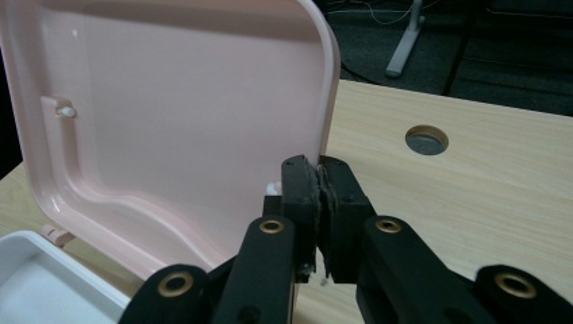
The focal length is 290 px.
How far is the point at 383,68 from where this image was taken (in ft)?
4.531

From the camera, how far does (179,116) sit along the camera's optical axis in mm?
175

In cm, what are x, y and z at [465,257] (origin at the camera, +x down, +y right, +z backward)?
(8.9, 16.7, -27.1)

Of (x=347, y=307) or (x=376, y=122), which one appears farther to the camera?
(x=376, y=122)

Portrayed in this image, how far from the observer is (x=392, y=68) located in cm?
132.4

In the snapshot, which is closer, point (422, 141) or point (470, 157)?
point (470, 157)

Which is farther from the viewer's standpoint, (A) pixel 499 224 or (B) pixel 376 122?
(B) pixel 376 122

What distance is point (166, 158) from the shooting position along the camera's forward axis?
185 millimetres

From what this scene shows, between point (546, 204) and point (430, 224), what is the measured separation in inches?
4.49

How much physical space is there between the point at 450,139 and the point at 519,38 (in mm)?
1413

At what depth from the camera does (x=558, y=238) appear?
268 mm

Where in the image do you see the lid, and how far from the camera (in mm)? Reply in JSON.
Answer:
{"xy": [169, 115], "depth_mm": 178}

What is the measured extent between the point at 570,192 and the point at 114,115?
41.5cm

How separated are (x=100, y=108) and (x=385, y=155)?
291 millimetres

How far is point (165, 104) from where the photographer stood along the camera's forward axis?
17.8 centimetres

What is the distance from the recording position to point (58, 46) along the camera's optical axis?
19.5 centimetres

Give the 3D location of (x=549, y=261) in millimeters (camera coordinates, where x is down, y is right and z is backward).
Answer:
(88, 233, -258)

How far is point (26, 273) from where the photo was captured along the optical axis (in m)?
0.219
